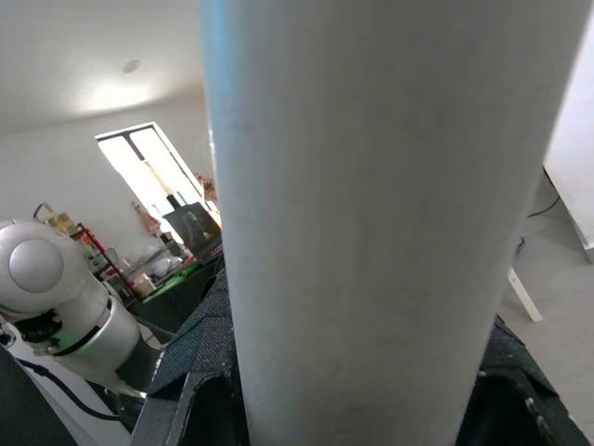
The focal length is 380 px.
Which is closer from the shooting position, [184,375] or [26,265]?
[184,375]

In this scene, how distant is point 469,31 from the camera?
39mm

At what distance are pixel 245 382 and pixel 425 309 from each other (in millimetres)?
30

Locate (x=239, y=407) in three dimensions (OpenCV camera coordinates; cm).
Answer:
(-0.9, 3.1, 6.2)

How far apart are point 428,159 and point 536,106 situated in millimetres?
14

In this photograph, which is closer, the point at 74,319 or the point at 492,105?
the point at 492,105

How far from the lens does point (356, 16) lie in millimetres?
39

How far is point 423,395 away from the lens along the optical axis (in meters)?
0.055

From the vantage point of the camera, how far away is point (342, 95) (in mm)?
42

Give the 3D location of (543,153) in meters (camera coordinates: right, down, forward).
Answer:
(0.031, -0.009, 0.048)

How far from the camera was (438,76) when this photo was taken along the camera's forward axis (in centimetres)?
4.1

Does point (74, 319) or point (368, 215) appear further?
point (74, 319)

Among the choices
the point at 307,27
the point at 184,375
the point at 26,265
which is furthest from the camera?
the point at 26,265

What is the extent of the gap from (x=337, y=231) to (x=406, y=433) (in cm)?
3.4

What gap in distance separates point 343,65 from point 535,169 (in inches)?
1.12

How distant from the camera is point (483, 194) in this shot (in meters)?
0.046

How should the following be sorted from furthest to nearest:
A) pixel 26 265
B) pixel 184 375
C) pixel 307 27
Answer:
pixel 26 265, pixel 184 375, pixel 307 27

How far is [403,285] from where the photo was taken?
0.163 feet

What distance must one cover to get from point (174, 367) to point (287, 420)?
0.020 m

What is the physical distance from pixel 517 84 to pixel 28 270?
0.306 m

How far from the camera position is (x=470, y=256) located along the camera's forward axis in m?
0.050

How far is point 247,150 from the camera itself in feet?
0.163

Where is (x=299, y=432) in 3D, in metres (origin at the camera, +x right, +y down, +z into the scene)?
(0.000, 0.032, 0.058)
